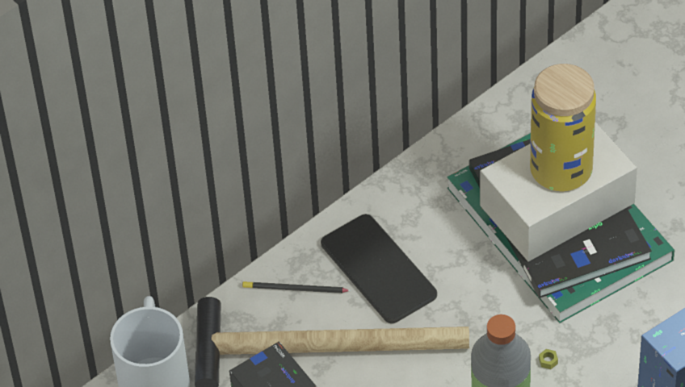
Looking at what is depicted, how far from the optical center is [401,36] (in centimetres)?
355.3

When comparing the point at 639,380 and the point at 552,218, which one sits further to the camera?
the point at 552,218

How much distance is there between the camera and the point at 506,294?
3.27 metres

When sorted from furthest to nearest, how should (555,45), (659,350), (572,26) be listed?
1. (572,26)
2. (555,45)
3. (659,350)

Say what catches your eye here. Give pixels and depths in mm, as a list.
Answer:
- nut [548,354]: 3216 mm
- jar [562,127]: 3131 mm

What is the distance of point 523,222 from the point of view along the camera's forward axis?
10.525 feet

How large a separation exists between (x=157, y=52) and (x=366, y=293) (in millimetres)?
361

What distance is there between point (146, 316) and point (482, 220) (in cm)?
41.4

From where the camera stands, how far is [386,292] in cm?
327.3

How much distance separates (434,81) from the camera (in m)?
3.68

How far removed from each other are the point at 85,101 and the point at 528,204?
0.50 metres

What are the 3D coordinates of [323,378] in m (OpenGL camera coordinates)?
(-0.021, -0.205, -3.215)

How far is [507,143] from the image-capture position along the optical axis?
3406 mm

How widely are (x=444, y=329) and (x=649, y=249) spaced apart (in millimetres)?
250

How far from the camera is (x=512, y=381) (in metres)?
3.06

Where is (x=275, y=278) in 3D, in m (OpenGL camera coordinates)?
(-0.076, -0.097, -3.301)

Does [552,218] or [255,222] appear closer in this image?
[552,218]

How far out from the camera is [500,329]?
3030 millimetres
